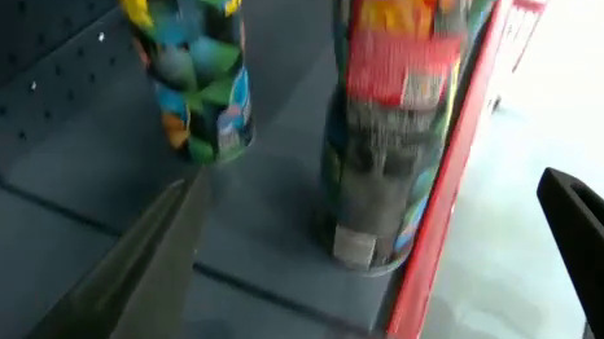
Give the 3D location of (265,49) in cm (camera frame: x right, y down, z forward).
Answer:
(-3.5, -11.8, 44.0)

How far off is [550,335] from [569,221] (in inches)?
52.08

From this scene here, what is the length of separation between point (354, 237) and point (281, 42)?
26.7cm

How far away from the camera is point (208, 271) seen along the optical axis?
280 millimetres

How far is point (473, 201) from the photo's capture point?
146.8cm

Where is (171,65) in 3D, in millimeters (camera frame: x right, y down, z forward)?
(-76, -61, 269)

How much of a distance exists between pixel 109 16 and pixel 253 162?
0.596 feet

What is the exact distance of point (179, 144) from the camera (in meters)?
0.325

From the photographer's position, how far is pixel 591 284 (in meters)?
0.094

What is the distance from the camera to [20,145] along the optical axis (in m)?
0.339

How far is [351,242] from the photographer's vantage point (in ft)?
0.829

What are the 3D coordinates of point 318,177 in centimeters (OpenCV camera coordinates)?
(1.3, 0.7, 32.7)

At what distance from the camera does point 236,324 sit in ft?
0.838

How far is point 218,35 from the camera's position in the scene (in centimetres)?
26.3

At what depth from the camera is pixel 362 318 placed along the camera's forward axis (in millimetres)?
252

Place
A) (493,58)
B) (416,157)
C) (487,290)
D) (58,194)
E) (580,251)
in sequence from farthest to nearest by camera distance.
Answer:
(487,290), (493,58), (58,194), (416,157), (580,251)

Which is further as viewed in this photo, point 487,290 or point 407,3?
point 487,290

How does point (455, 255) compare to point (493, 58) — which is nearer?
point (493, 58)

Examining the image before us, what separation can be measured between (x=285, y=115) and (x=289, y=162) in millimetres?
53

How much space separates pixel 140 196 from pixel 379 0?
0.777 feet

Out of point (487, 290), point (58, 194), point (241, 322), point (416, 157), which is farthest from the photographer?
point (487, 290)

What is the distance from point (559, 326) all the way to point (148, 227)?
4.637 feet

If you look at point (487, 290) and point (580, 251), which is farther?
point (487, 290)
